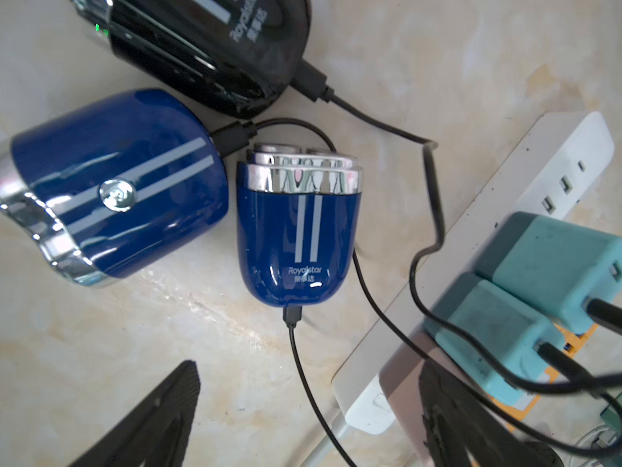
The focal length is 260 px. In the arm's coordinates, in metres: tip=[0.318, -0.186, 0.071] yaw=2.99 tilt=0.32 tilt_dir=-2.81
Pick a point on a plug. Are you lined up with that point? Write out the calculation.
Plug: pixel (292, 315)
Going straight down, the gripper lands at: (288, 310)
Gap right in the picture ≈ 0.002 m
Gap up in the picture ≈ -0.005 m
Picture right, in the arm's axes = (cos(yaw), sin(yaw)) = (cos(2.99), sin(2.99)) = (-0.989, 0.151)
Picture up, in the arm's axes = (-sin(yaw), cos(yaw)) = (-0.151, -0.989)
Move = gap right · picture right + gap up · picture up = 0.002 · (-0.989, 0.151) + (-0.005) · (-0.151, -0.989) = (-0.001, 0.005) m
Target = tip + move = (0.318, -0.186) + (-0.001, 0.005) = (0.317, -0.181) m
Distance to move = √((-0.001)² + 0.005²) = 0.005 m
Lined up (within 0.02 m)? 0.005 < 0.02, so yes
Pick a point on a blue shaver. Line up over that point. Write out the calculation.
Blue shaver: pixel (297, 243)
Going straight down, the gripper lands at: (288, 310)
Gap right in the picture ≈ 0.002 m
Gap up in the picture ≈ 0.039 m
Picture right, in the arm's axes = (cos(yaw), sin(yaw)) = (cos(2.99), sin(2.99)) = (-0.989, 0.151)
Picture up, in the arm's axes = (-sin(yaw), cos(yaw)) = (-0.151, -0.989)
Move = gap right · picture right + gap up · picture up = 0.002 · (-0.989, 0.151) + 0.039 · (-0.151, -0.989) = (-0.008, -0.038) m
Target = tip + move = (0.318, -0.186) + (-0.008, -0.038) = (0.310, -0.224) m
Distance to move = √((-0.008)² + (-0.038)²) = 0.039 m
Lined up before moving (within 0.02 m)? 0.039 ≥ 0.02, so no
